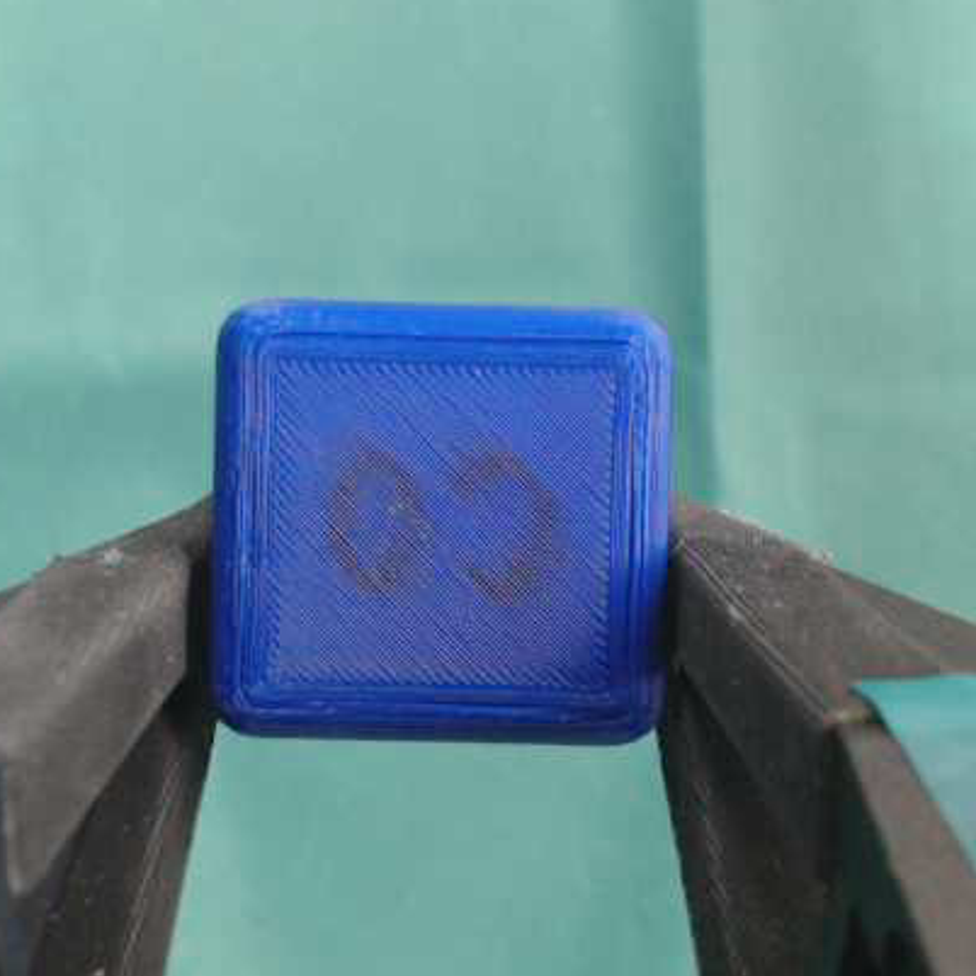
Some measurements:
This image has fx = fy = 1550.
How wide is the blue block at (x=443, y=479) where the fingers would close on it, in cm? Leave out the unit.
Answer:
4.2
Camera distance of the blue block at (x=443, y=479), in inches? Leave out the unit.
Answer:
5.6
